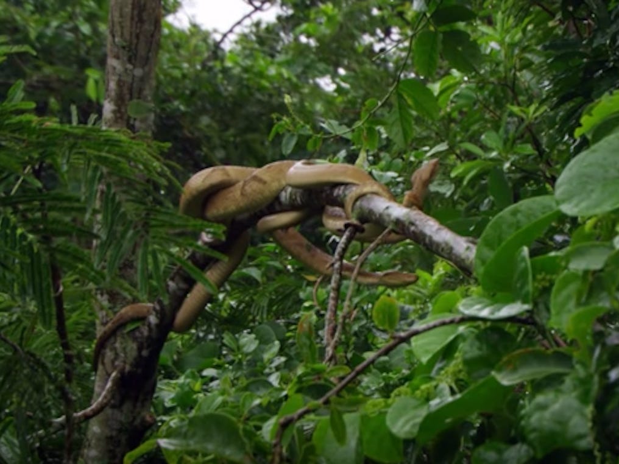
Prompt: Is the camera closer to the thin twig near (336, 292) than to the broad green leaf near (510, 240)?
Response: nope

Prompt: Give me the range from the camera to pixel (345, 186).
Response: 2.04 m

Prompt: Could you work out the distance between the thin twig near (336, 292) and the broad green leaf near (510, 240)?
Response: 0.38 m

Prompt: Could you estimate how far pixel (141, 223) is from the camera?
Response: 1.89 m

Prompt: Where along the depth axis is pixel (444, 389), counting from the camera?
Response: 1.41 m

Prompt: Please compute the straight-line distance between pixel (141, 223) and pixel (289, 175).
Response: 0.36 m

Prompt: Give me the range from the camera to pixel (289, 175).
Response: 2.18 m

